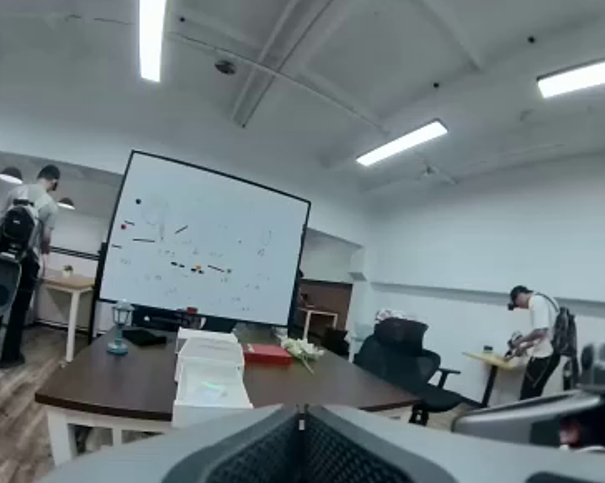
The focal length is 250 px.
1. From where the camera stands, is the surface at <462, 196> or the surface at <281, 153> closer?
the surface at <462, 196>
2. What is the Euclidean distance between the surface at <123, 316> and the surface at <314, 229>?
11.8 feet
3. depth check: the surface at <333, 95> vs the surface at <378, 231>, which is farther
the surface at <378, 231>
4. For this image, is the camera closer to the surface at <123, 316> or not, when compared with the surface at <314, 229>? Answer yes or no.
yes
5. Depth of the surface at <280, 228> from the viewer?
5.5 feet
